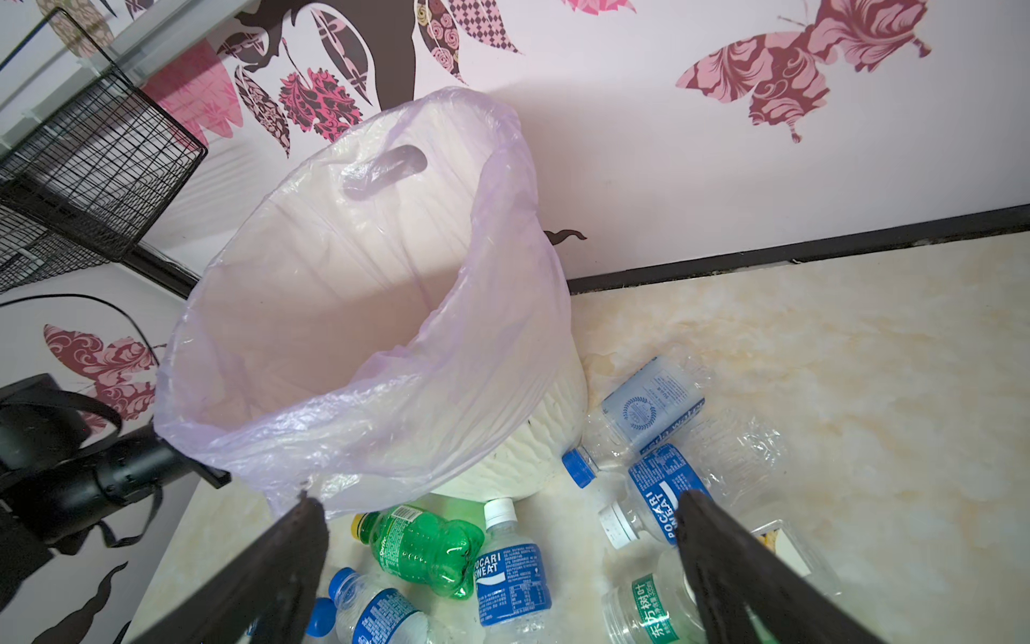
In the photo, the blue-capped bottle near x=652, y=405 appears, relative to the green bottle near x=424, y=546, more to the right.
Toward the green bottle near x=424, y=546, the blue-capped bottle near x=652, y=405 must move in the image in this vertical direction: down.
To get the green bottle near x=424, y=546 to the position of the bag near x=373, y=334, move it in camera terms 0.07 m left, 0.19 m up and 0.07 m forward.
